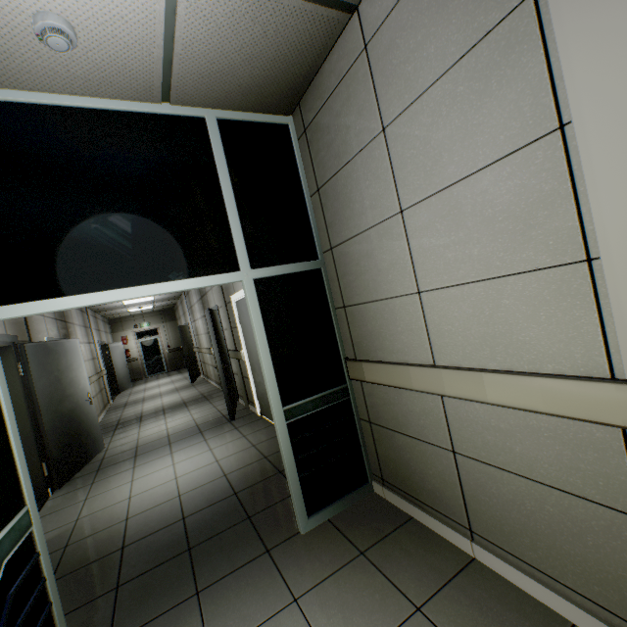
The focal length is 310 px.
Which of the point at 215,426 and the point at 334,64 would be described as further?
the point at 215,426

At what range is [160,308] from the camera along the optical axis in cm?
1542

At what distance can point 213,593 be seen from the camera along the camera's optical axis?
6.70 feet

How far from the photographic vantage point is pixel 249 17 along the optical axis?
67.2 inches

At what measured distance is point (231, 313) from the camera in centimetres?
595

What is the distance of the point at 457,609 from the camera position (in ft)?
5.27

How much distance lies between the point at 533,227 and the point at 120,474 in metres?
5.38

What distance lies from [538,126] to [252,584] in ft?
9.50

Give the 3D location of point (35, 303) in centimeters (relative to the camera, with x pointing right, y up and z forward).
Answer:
(-158, 6, 179)

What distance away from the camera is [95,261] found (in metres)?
1.96

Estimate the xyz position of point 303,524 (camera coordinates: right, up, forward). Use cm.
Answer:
(-8, -162, 240)

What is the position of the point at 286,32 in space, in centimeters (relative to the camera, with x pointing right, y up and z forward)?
(-16, 166, 185)

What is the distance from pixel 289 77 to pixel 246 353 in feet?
13.8

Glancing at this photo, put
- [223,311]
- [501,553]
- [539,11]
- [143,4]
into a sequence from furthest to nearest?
[223,311] → [501,553] → [143,4] → [539,11]

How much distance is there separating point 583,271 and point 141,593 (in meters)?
3.20

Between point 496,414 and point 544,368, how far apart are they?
1.22ft

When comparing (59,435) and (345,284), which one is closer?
(345,284)

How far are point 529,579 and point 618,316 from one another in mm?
1429

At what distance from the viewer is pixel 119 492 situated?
3.81m

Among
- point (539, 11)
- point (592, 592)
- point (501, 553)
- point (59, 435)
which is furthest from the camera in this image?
point (59, 435)

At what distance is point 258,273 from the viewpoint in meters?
2.41

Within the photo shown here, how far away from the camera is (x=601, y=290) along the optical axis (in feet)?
3.68
